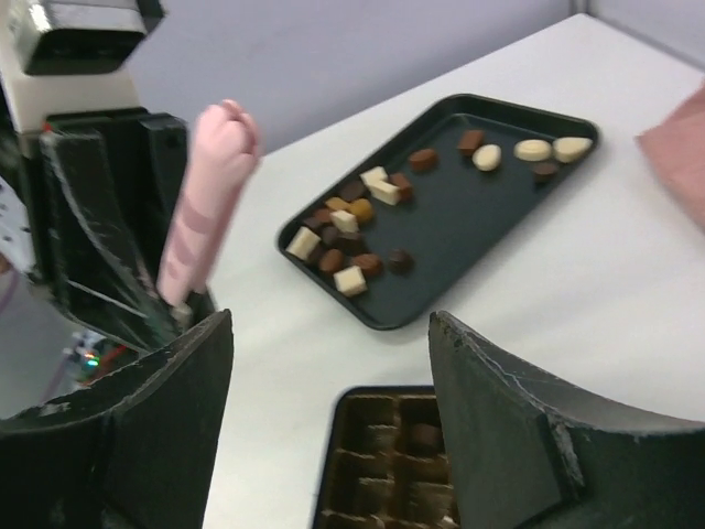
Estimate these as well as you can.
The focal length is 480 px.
The estimated depth of the surface at (664, 229) from the camera is 44 cm.
Going straight from the surface at (664, 229) to the surface at (486, 450) covers 44 cm.
Looking at the surface at (652, 355) and the surface at (486, 450), the camera sits closer to the surface at (486, 450).
